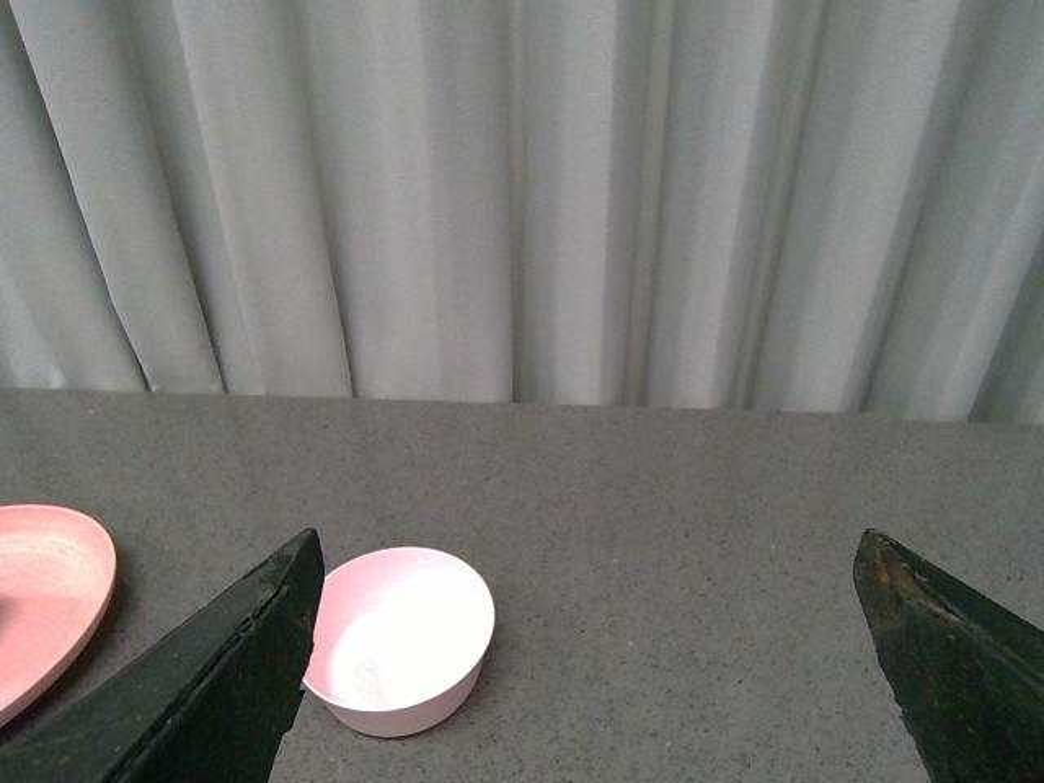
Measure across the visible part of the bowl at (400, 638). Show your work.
Actual size ≈ 12.3 cm
Opposite edges: (378, 736), (423, 548)
Apparent size = sqrt((423 - 378)^2 + (736 - 548)^2) = 193 px
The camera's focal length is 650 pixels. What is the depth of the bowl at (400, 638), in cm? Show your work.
Distance from the camera = focal length * actual size / apparent size = 650 * 12.3 / 193 = 41.4 cm
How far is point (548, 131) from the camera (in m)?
0.58
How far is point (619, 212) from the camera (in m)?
0.60
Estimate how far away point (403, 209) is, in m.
0.61
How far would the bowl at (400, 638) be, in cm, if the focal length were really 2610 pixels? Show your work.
Distance from the camera = focal length * actual size / apparent size = 2610 * 12.3 / 193 = 166.3 cm
